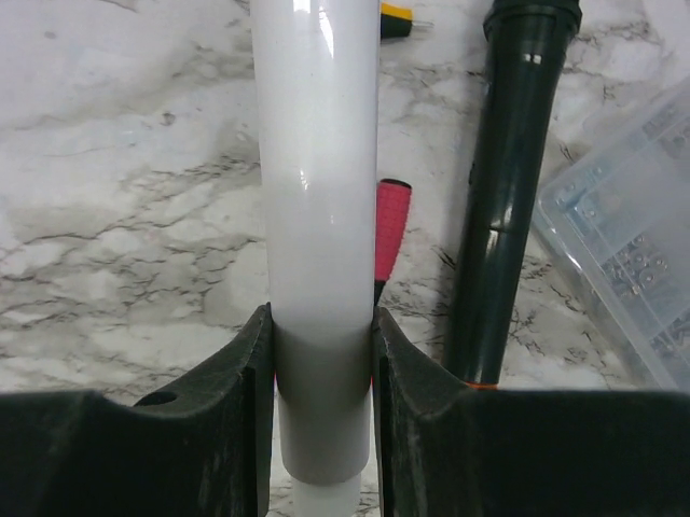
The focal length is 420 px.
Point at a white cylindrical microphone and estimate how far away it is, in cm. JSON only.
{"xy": [315, 45], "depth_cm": 9.9}
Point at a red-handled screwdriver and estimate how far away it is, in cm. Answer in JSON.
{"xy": [394, 193], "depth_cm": 22.9}
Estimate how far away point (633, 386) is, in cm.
27.2
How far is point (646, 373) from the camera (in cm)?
24.4
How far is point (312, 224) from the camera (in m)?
0.111
